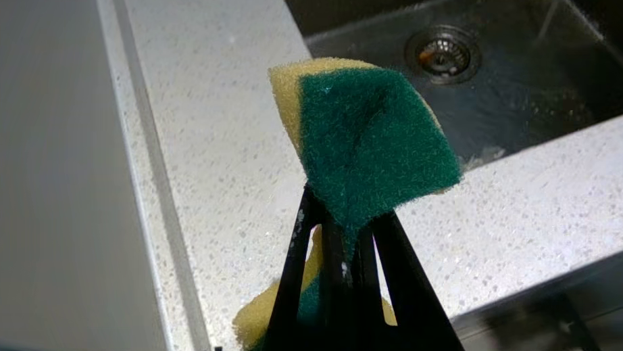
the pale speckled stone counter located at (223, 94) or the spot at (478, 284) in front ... The spot at (478, 284).
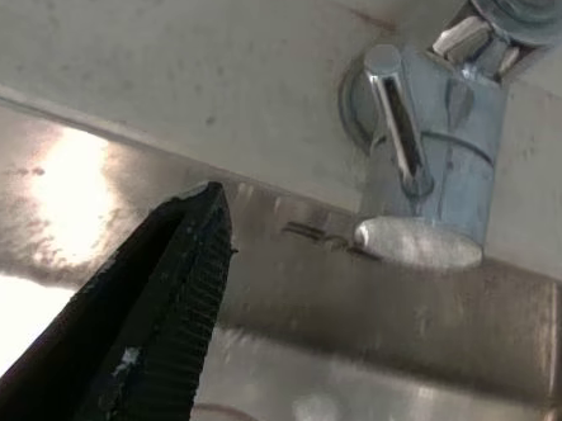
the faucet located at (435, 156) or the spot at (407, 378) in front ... The faucet located at (435, 156).
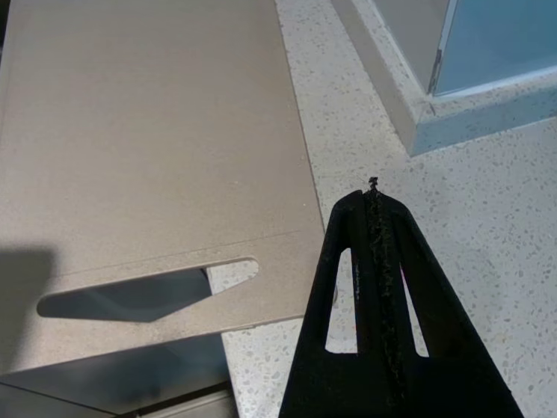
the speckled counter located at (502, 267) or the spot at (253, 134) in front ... The speckled counter located at (502, 267).
